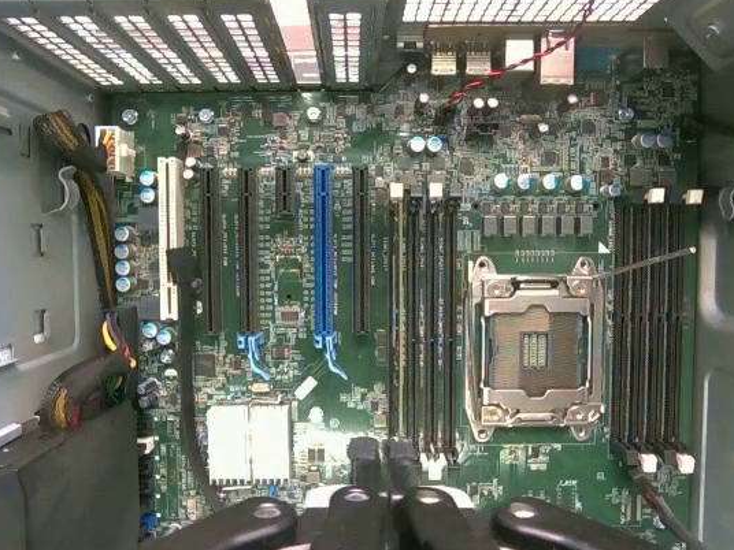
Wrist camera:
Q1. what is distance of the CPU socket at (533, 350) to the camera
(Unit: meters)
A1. About 0.302 m

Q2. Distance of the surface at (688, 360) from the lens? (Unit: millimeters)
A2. About 306 mm

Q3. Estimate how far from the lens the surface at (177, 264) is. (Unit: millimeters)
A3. About 274 mm

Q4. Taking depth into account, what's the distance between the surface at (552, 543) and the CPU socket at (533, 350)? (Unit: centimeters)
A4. About 21.7 cm

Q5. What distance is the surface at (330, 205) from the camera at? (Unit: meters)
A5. About 0.292 m

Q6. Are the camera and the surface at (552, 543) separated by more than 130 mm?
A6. No

